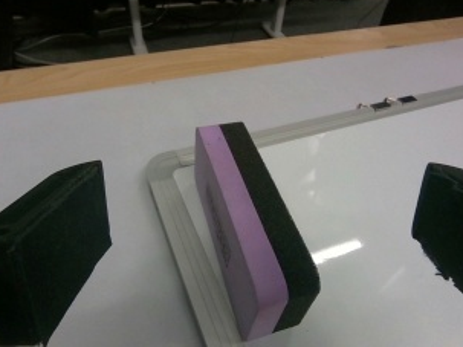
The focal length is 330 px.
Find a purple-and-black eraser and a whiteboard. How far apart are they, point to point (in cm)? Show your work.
Purple-and-black eraser: pixel (271, 274), depth ≈ 13.1 cm
Whiteboard: pixel (347, 170), depth ≈ 24.7 cm
Difference across the image ≈ 8.1 cm
Depth difference = 24.7 − 13.1 = 11.6 cm
Straight-line distance = √(difference across the image² + depth difference²) = √(8.1² + 11.6²) = 14.1 cm
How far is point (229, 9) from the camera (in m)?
2.07
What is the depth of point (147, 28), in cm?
180.7
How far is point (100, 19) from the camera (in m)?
1.76
